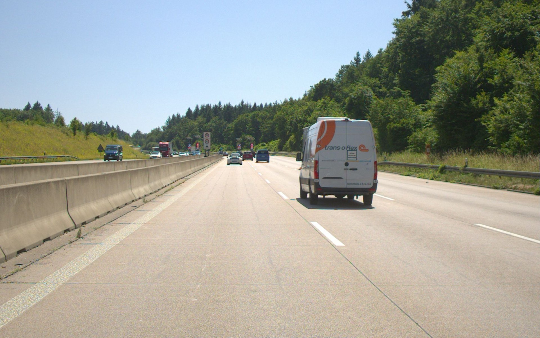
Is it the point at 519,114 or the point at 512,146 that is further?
the point at 512,146

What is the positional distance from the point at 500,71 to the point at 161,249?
204ft

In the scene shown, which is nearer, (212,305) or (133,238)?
(212,305)

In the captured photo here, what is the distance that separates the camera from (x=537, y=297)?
11045mm

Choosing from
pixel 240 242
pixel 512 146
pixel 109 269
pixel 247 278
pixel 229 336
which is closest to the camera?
pixel 229 336

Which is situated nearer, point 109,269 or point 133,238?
point 109,269

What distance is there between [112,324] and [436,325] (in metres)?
3.07

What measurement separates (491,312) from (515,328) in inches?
42.6

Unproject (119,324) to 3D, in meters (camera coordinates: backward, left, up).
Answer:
(-8.97, 1.38, -1.46)

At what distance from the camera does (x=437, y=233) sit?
20176 millimetres

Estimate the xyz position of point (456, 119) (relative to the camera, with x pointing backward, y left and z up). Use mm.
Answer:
(-76049, -14846, 3638)

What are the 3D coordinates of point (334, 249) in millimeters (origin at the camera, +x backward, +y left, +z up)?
(-16443, -1133, -1428)

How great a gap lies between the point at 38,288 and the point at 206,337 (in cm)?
374

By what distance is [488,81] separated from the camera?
7422 centimetres

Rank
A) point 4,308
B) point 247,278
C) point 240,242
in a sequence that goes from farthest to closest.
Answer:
1. point 240,242
2. point 247,278
3. point 4,308

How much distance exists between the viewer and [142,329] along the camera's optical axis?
8818 millimetres

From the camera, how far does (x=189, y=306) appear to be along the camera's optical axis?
33.2ft

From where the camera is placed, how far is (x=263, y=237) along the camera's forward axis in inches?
738

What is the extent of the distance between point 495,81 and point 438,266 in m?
62.4

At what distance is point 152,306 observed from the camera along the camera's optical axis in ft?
33.3

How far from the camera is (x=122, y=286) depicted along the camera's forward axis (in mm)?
11722

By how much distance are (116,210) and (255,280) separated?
13.0 meters

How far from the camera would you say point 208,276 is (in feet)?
41.8
